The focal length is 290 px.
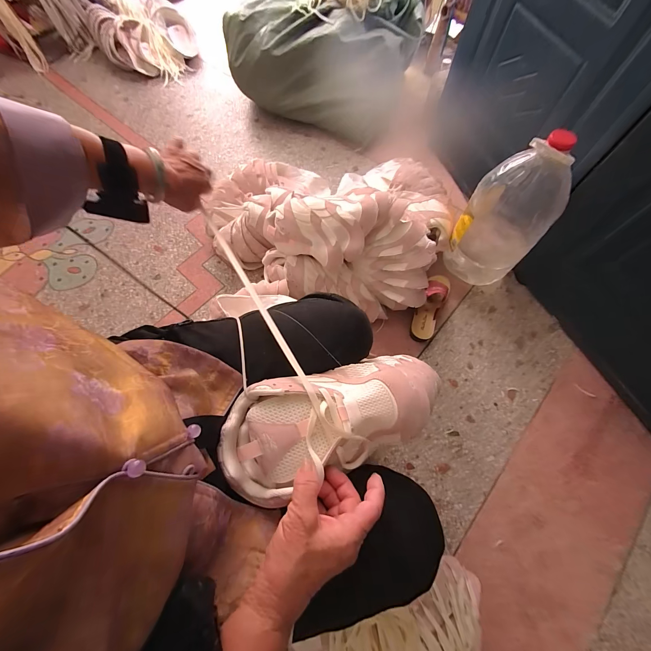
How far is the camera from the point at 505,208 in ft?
2.353

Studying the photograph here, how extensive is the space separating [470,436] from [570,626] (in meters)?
0.392

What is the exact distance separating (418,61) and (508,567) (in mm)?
1983

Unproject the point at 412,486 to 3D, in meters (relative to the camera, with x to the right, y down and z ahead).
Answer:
(0.108, 0.200, 0.358)

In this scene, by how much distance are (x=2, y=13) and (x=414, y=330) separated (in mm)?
2051

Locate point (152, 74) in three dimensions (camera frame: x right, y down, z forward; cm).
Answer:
(-78.8, -114.3, 132.2)

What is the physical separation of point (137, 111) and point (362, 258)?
1272mm

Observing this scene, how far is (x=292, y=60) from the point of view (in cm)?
102.9

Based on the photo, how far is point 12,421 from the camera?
0.140 meters

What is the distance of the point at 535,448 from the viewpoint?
28.85 inches

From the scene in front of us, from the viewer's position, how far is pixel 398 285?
0.739 meters

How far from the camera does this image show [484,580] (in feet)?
2.120

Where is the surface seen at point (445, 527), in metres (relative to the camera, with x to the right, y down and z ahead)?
(0.282, 0.474, 0.680)

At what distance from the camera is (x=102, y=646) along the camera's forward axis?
149mm

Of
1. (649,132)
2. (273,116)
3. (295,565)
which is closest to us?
(295,565)

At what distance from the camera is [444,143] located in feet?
3.346

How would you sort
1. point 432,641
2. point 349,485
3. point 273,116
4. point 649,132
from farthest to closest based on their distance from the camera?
point 273,116 > point 649,132 > point 432,641 > point 349,485

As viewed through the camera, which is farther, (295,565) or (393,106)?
(393,106)

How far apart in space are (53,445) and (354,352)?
1.009 ft

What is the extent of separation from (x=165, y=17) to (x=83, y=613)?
6.664ft

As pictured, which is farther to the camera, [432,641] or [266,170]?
[266,170]

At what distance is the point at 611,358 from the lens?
30.46 inches

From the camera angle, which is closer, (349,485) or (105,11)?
(349,485)
